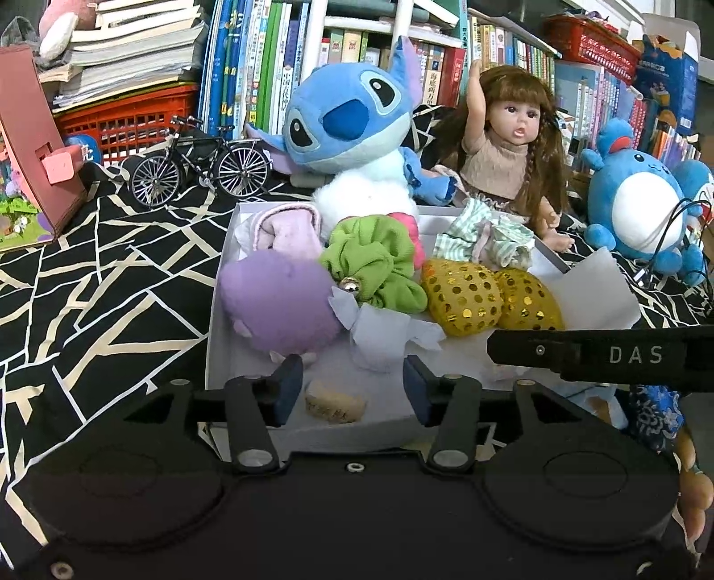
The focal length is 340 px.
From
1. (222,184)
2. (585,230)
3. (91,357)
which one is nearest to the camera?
(91,357)

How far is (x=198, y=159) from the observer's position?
359mm

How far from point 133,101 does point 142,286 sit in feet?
0.85

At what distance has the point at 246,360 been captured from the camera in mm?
177

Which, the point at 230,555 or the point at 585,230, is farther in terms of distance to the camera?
the point at 585,230

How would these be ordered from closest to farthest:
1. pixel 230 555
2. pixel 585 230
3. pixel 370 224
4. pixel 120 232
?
pixel 230 555, pixel 370 224, pixel 120 232, pixel 585 230

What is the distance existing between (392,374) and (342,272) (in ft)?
0.24

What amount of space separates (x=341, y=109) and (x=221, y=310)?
9.01 inches

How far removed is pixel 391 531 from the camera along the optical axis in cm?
4.0

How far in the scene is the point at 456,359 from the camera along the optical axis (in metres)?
0.20

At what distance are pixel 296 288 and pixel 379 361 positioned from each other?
0.06 meters

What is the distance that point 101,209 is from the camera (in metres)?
0.32

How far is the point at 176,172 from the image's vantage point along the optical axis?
347 millimetres

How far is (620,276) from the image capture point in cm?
19.8

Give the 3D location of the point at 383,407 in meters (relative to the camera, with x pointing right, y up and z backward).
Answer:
(0.016, -0.068, -0.171)

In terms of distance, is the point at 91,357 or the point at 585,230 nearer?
the point at 91,357

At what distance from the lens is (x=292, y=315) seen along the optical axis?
182 millimetres

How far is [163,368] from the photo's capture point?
0.17 metres

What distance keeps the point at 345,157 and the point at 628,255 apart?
0.48m

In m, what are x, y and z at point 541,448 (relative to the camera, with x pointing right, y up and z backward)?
(0.038, -0.034, -0.054)

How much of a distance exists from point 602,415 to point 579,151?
535mm

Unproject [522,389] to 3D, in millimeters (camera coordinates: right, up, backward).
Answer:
(47, -30, -82)

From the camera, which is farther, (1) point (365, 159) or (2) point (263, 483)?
(1) point (365, 159)
